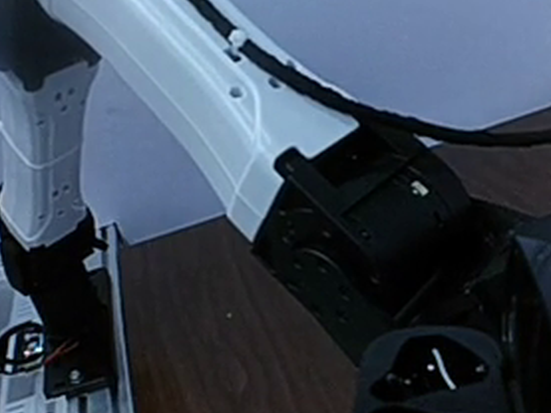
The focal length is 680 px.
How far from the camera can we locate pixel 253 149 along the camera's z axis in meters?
0.268

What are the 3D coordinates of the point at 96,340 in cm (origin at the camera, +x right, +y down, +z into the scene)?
(-16.8, 12.4, 60.9)

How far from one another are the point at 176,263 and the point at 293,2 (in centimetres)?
33.4

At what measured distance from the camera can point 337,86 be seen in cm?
84.3

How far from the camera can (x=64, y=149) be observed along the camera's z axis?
478mm

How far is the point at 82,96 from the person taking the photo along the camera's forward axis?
0.446m

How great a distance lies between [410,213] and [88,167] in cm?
62.8

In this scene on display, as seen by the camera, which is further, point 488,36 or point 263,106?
point 488,36

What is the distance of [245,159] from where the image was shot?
0.273 m

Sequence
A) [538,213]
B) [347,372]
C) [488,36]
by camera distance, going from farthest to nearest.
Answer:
[488,36] → [538,213] → [347,372]

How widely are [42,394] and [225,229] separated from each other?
294 mm

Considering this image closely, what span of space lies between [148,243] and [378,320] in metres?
0.567

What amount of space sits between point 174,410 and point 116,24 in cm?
33.1

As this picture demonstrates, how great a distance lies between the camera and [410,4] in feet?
2.690

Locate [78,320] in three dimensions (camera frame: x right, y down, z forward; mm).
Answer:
(-188, 109, 619)

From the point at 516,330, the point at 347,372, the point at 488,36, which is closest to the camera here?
the point at 516,330

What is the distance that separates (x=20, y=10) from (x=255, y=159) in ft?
0.585

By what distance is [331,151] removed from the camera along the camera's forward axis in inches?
10.57

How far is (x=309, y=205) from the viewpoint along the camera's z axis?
25.5 centimetres

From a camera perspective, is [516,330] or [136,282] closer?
[516,330]

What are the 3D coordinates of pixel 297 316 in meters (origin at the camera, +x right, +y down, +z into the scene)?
(0.018, 0.098, 0.597)

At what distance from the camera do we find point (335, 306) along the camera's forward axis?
0.266 meters

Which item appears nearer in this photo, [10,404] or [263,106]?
[263,106]
